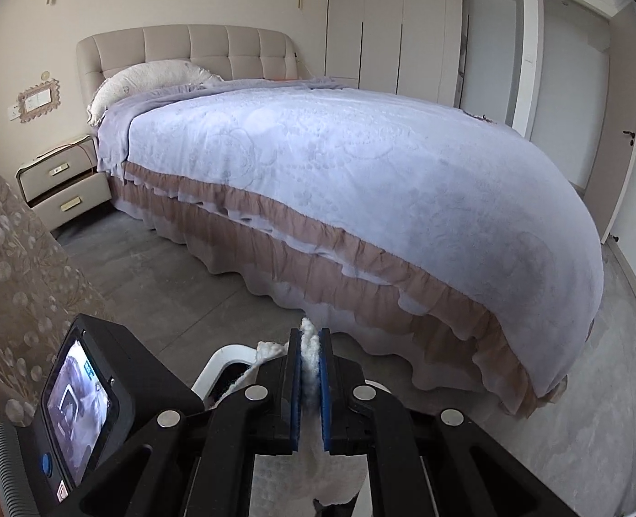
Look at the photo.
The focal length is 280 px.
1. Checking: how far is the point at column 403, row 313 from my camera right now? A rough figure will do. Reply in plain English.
The point at column 403, row 313 is at a depth of 48 centimetres.
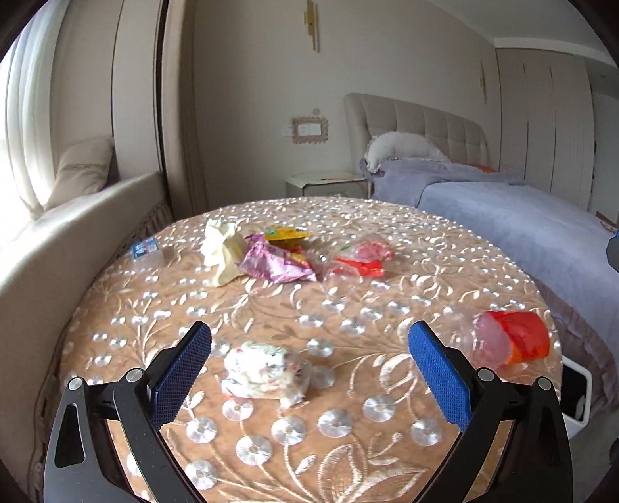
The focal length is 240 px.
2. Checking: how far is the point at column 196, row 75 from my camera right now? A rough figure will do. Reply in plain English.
The point at column 196, row 75 is at a depth of 113 centimetres.
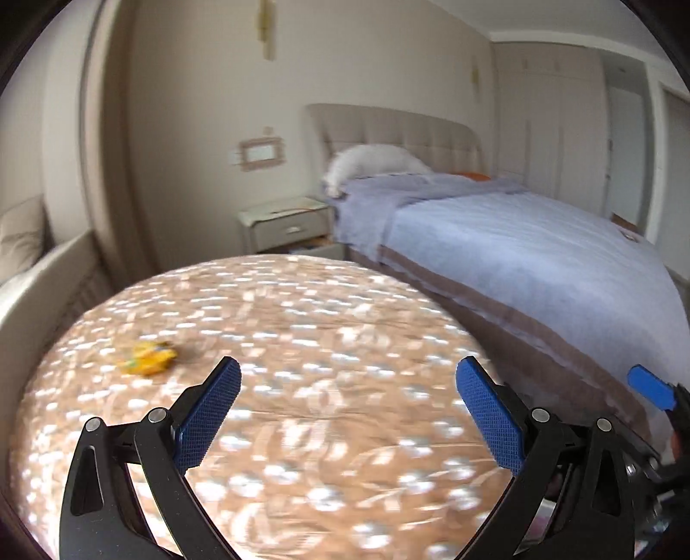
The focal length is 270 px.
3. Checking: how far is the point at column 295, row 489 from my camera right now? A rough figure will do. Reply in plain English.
The point at column 295, row 489 is at a depth of 16 centimetres.
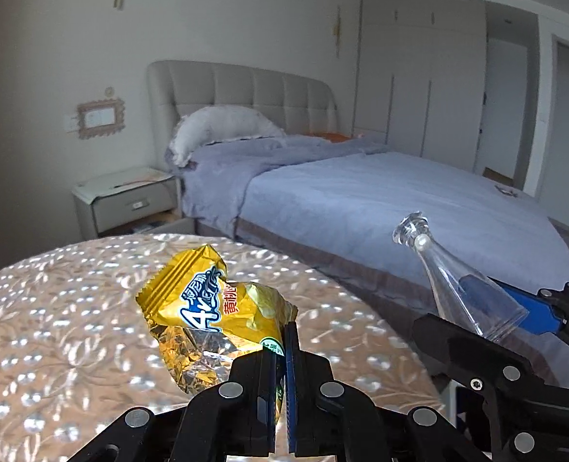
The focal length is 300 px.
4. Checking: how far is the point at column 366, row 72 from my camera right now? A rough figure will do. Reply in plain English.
The point at column 366, row 72 is at a depth of 306 centimetres.
